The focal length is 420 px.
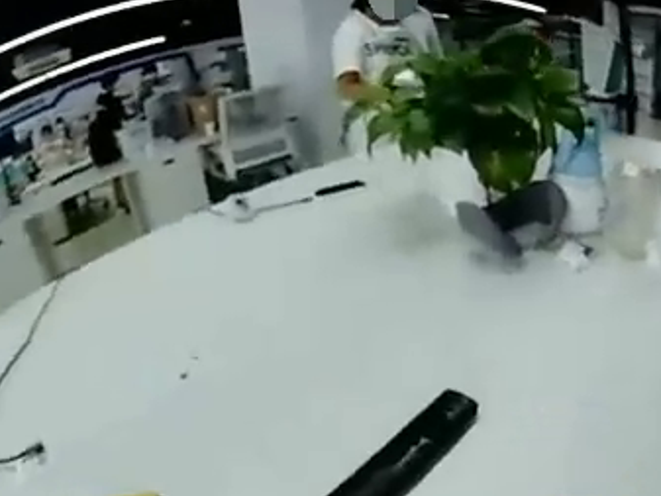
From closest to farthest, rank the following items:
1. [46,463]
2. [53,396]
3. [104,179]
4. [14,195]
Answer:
[46,463], [53,396], [104,179], [14,195]

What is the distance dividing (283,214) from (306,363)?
1.552 ft

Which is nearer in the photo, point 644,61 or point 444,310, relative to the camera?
point 444,310

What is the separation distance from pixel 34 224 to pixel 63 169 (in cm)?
116.1

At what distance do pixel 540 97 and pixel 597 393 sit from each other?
0.41m

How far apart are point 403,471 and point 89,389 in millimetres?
399

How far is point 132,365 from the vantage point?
1.541 feet

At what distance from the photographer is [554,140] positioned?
52.3cm

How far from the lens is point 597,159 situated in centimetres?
50.9

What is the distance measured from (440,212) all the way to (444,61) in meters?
0.27

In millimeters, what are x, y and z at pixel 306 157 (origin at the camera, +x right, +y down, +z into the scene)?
(-170, -638, 2882)

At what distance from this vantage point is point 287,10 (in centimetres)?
265.0

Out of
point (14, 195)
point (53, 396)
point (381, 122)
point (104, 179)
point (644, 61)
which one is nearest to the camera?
point (53, 396)

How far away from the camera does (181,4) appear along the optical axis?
390.6 centimetres

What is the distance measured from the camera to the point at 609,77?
124.6 cm

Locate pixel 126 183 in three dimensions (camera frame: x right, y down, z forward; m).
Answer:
(-1.327, -0.447, 2.453)

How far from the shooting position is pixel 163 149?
251.8 cm

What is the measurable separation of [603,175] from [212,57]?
14.526ft

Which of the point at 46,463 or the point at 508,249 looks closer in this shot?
the point at 46,463

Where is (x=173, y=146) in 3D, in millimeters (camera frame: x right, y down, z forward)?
(-1041, -692, 2564)

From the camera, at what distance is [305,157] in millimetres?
2891

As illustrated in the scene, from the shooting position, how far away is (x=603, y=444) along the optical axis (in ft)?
0.82

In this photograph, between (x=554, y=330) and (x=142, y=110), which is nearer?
(x=554, y=330)
